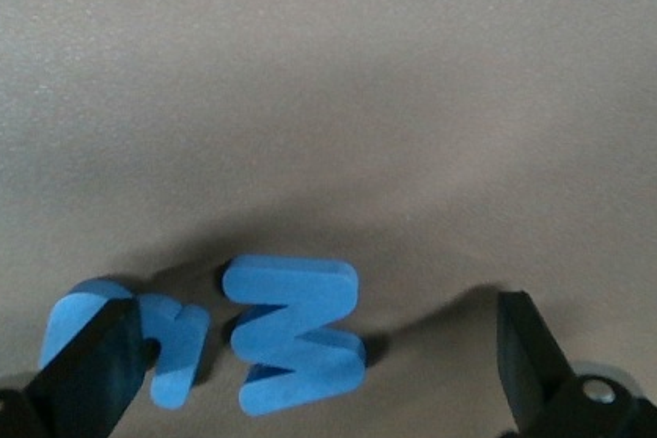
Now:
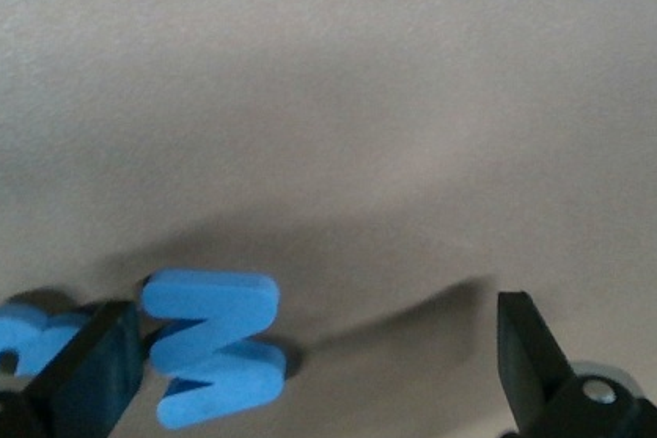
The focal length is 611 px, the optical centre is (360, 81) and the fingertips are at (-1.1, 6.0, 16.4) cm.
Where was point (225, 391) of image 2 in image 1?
[306, 379]
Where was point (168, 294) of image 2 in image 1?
[249, 279]
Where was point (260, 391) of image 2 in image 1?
[341, 379]
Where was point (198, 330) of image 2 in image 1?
[279, 316]
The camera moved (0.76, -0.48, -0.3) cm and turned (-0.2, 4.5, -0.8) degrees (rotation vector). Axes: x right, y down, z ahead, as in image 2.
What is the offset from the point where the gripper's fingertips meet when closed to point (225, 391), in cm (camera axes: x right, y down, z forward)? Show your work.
In image 1: (306, 379)
Lens distortion: small
With the camera's turn undone = (306, 379) rotated by (0.2, -4.5, 0.8) degrees = (253, 378)
Disparity in x = 253 - 225 = 28 px
Pixels from centre = 253 - 360 = -107 px
Depth = (focal length * move right - pixels from centre * move ahead) / disparity = (611 * 0.76 - (-107) * (-0.3)) / 28 = (464.36 - 32.1) / 28 = 432.26 / 28 = 15.4 cm
Right of the camera = (x - centre x) * depth / focal length = (225 - 360) * 15.4 / 611 = -3.4 cm
Down from the camera = (y - centre y) * depth / focal length = (391 - 81) * 15.4 / 611 = 7.8 cm
Offset = (right, down, depth) - fingertips = (-3.4, 7.8, 15.4) - (-1.1, 6.0, 16.4) = (-2.3, 1.8, -1.0) cm
Is that point where the fingertips would close? maybe
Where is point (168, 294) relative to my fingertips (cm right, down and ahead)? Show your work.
In image 1: (249, 279)
Lens distortion: small
With the camera's turn undone = (249, 279) rotated by (0.2, -4.5, 0.8) degrees = (196, 278)
Disparity in x = 196 - 168 = 28 px
Pixels from centre = 196 - 360 = -164 px
Depth = (focal length * move right - pixels from centre * move ahead) / disparity = (611 * 0.76 - (-164) * (-0.3)) / 28 = (464.36 - 49.2) / 28 = 415.16 / 28 = 14.8 cm
Right of the camera = (x - centre x) * depth / focal length = (168 - 360) * 14.8 / 611 = -4.7 cm
Down from the camera = (y - centre y) * depth / focal length = (294 - 81) * 14.8 / 611 = 5.2 cm
Offset = (right, down, depth) - fingertips = (-4.7, 5.2, 14.8) - (-1.1, 6.0, 16.4) = (-3.6, -0.8, -1.6) cm
Is that point where the fingertips would close? maybe
